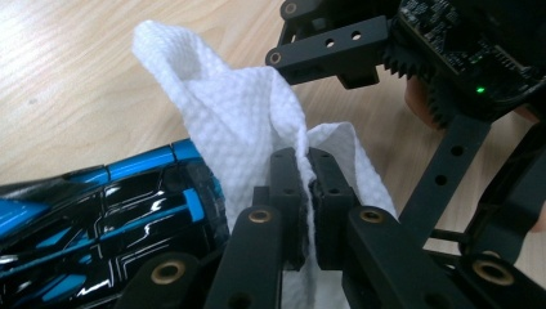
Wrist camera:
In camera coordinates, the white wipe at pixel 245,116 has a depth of 8 centimeters.
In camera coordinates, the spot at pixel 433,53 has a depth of 9 centimeters.
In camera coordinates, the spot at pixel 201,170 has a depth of 10 centimeters.
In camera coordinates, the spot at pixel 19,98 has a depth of 14 centimeters.
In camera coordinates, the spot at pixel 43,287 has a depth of 8 centimeters.
